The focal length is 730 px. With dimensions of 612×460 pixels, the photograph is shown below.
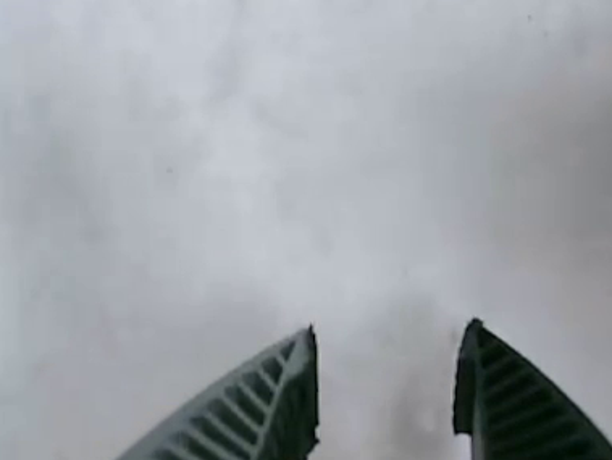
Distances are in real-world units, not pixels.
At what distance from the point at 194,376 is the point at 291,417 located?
4.6 centimetres

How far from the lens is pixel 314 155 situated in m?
0.148

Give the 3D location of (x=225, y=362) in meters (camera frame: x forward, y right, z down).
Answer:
(0.149, -0.016, 0.027)

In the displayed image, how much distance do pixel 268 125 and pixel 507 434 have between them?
0.082 metres

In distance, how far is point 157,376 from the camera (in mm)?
154

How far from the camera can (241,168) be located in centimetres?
15.3

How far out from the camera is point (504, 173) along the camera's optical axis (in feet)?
0.441

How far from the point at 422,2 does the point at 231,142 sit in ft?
0.159

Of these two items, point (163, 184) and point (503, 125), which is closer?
point (503, 125)

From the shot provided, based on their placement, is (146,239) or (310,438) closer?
(310,438)

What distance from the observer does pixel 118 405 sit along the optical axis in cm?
15.6

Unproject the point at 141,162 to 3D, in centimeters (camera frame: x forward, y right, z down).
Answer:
(16.2, -3.6, -1.5)

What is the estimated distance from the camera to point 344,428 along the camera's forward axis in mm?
139

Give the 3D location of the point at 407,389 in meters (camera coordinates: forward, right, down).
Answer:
(0.136, 0.019, 0.030)

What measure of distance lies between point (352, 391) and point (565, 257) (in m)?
0.047

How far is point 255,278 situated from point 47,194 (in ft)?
0.179

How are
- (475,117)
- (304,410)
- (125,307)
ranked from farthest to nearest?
(125,307) > (475,117) > (304,410)

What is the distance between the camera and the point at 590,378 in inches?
4.94

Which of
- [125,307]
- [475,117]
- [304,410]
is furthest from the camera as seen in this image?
[125,307]

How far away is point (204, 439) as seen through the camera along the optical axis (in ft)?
0.328

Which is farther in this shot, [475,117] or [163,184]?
[163,184]

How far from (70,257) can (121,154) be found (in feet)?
0.083

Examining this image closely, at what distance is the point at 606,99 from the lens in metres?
0.130
